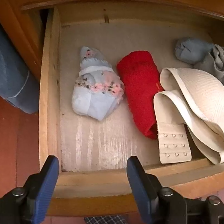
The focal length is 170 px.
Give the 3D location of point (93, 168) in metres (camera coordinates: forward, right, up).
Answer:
(0.228, -0.025, -0.081)

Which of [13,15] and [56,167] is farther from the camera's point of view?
[13,15]

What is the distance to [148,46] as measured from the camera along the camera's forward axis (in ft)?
0.990

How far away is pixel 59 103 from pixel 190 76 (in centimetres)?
19.8

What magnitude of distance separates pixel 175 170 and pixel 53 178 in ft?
0.470

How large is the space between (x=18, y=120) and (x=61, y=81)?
0.347 meters

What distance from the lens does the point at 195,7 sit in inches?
6.31

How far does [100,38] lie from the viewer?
0.296m

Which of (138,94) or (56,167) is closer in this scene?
(56,167)

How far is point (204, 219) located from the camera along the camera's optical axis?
0.192 feet

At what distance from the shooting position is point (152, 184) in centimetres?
8.2

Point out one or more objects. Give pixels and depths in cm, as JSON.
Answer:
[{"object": "cream bra", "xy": [196, 100], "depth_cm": 19.8}, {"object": "open wooden drawer", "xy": [49, 95], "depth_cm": 19.8}]

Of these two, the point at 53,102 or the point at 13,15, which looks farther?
the point at 53,102

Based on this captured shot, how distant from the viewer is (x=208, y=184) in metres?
0.121

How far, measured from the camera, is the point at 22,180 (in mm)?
450

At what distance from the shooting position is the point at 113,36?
11.86 inches

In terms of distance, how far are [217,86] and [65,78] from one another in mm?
237

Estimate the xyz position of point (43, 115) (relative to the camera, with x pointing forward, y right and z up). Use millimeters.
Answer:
(183, -78, -4)
